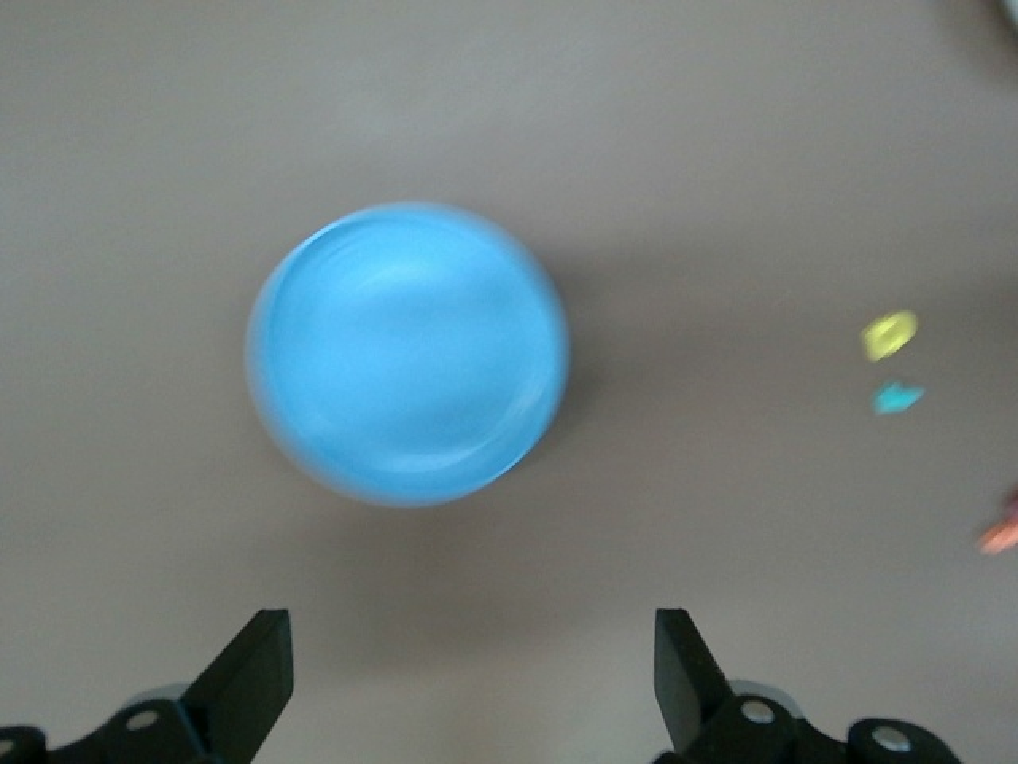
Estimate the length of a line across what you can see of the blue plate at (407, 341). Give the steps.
True size ≈ 19.7 cm
Edges: (317, 232), (499, 475)
Size in pixels = √((499 - 317)² + (475 - 232)²) = 304 px
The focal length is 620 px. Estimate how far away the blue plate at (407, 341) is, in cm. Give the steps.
Depth = focal length · true size / size in pixels = 620 · 19.7 / 304 = 40.2 cm
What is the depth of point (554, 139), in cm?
38.3
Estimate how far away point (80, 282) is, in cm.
39.6
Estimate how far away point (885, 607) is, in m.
0.51
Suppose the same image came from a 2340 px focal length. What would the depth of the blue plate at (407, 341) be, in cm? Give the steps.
Depth = focal length · true size / size in pixels = 2340 · 19.7 / 304 = 151.6 cm
